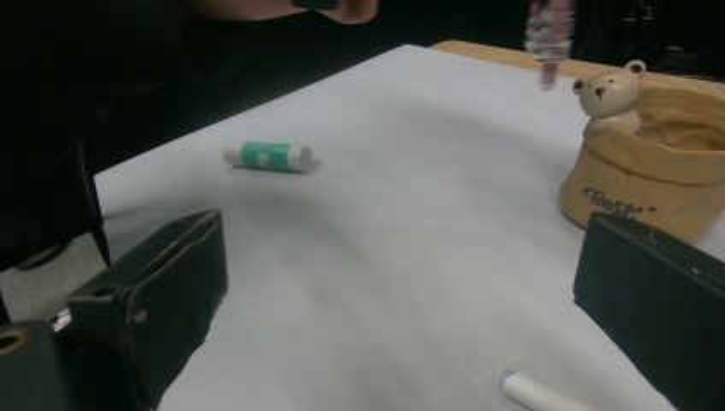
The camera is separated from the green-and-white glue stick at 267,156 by 36.7 cm.
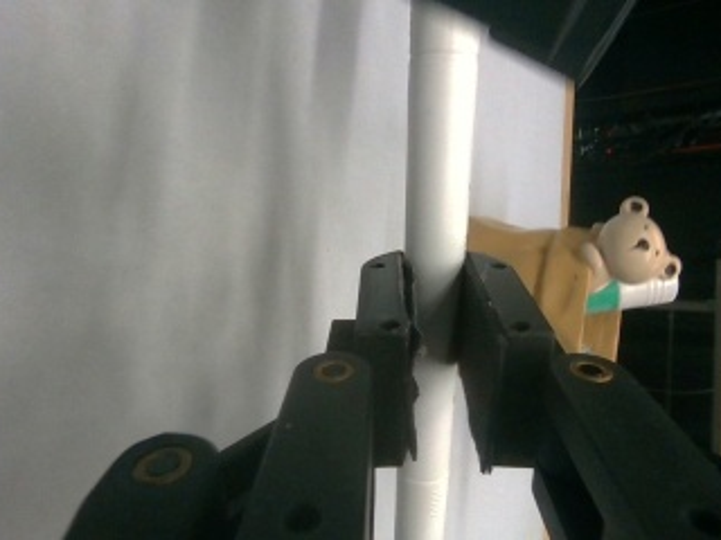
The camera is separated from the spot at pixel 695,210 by 157.2 cm.
